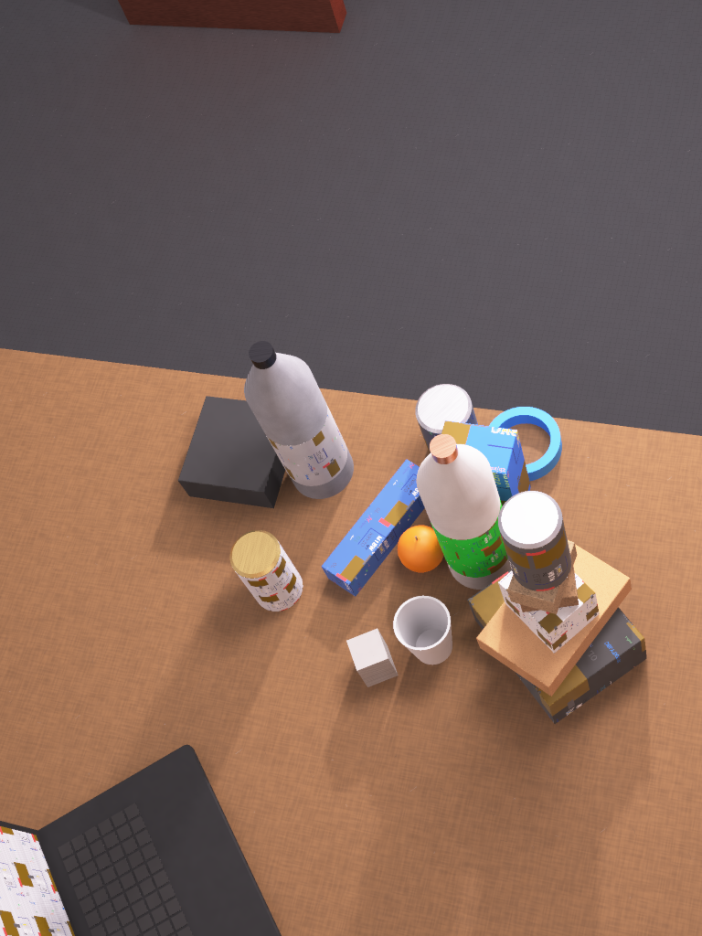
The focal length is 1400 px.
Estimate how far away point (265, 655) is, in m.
1.82
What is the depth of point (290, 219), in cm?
329.8
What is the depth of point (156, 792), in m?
1.76
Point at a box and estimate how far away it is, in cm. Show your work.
Position in the image: (376, 531)
Opposite edges: (363, 514), (397, 541)
Span in the image = √((397 − 363)² + (541 − 514)²) = 43 px
True span ≈ 5.8 cm
Depth = focal length × true span / span in the image = 1400 × 5.8 / 43 = 188.8 cm
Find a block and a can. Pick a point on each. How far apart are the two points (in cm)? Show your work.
Block: pixel (372, 657), depth ≈ 172.0 cm
Can: pixel (535, 540), depth ≈ 142.3 cm
Difference in the image plane ≈ 22.6 cm
Depth difference = 172.0 − 142.3 = 29.7 cm
Straight-line distance = √(difference in the image plane² + depth difference²) = √(22.6² + 29.7²) = 37.3 cm
